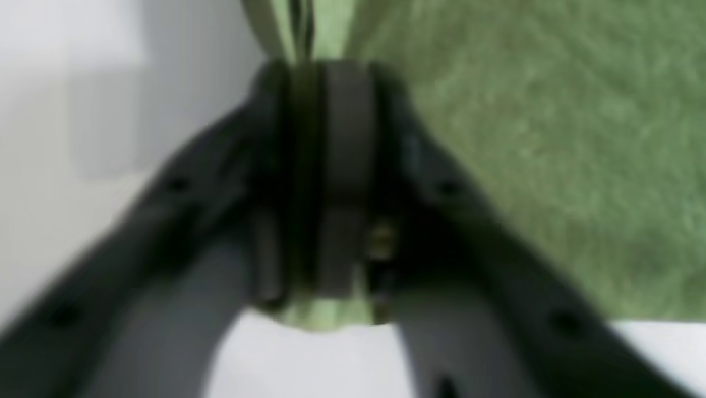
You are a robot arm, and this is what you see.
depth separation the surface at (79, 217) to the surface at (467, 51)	2cm.
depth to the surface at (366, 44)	12cm.
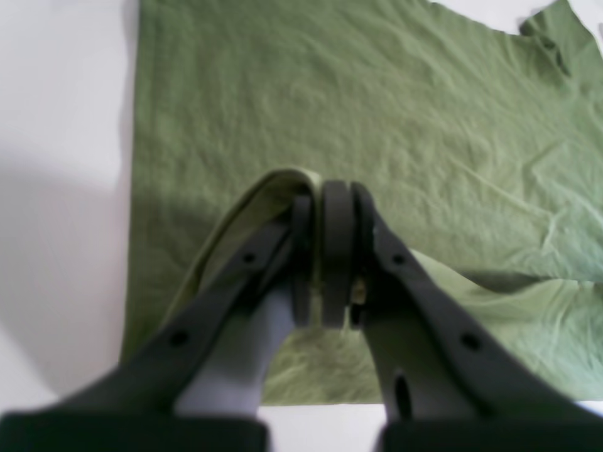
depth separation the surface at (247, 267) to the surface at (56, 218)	9cm.
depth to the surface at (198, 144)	21cm.
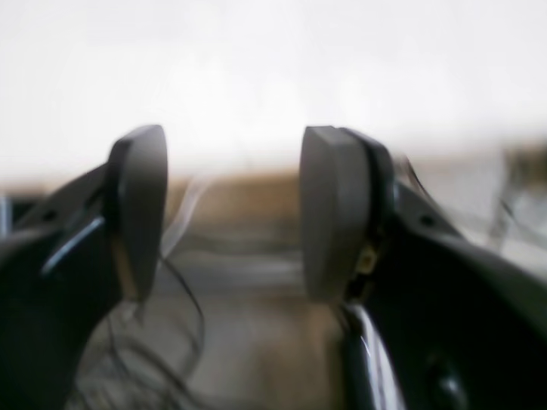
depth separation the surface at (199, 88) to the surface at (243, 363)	65cm.
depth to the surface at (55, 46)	16cm.
